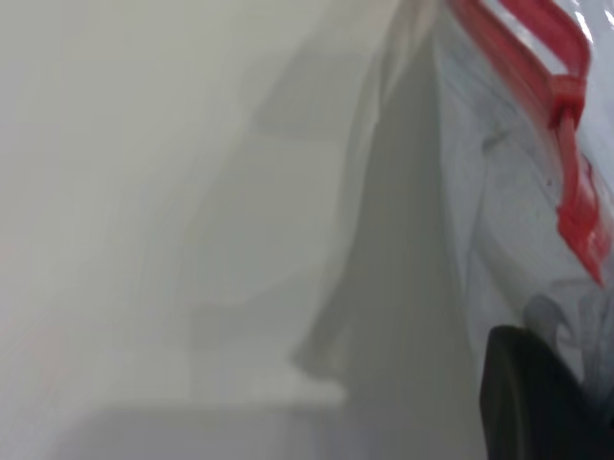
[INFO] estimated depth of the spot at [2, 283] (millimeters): 149
